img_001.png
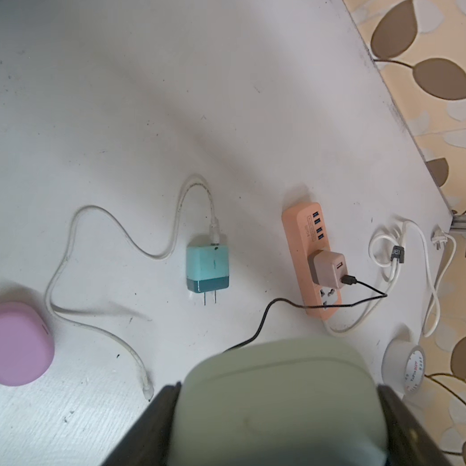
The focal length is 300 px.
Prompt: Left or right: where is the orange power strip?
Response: Right

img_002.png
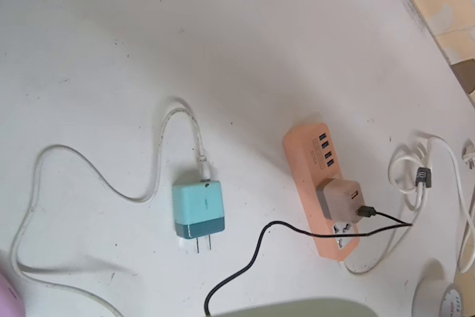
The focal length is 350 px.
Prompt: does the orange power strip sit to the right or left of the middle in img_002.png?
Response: Right

